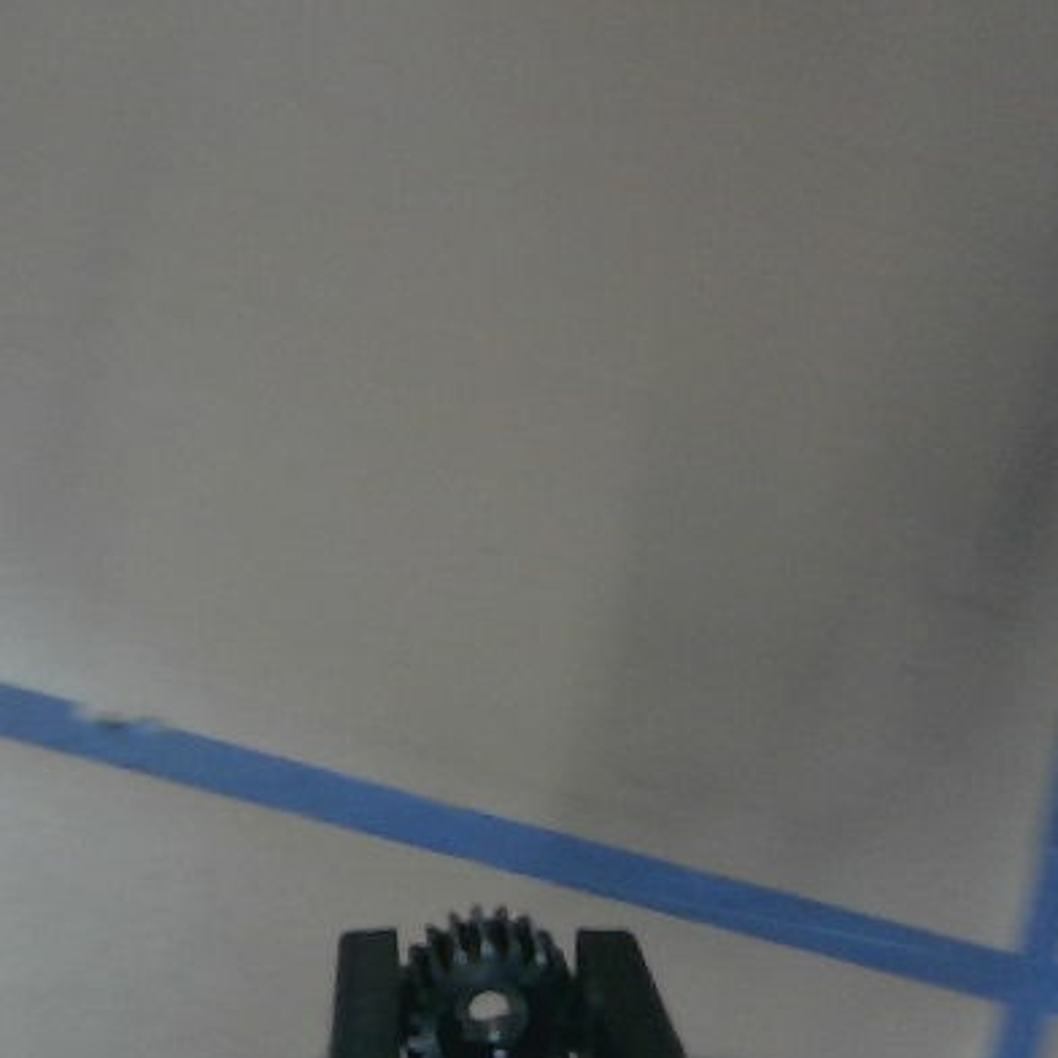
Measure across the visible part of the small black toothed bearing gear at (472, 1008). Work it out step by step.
True span ≈ 1.9 cm
Endpoints: (406, 1008), (570, 1008)
Span in pixels = 570 - 406 = 164 px
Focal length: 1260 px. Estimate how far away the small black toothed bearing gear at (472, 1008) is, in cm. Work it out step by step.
Depth = focal length · true span / span in pixels = 1260 · 1.9 / 164 = 14.6 cm
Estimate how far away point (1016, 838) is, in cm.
24.5
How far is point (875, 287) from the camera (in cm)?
24.1
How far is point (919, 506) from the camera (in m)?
0.243
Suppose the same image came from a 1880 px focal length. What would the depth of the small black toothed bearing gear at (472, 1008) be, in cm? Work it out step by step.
Depth = focal length · true span / span in pixels = 1880 · 1.9 / 164 = 21.8 cm
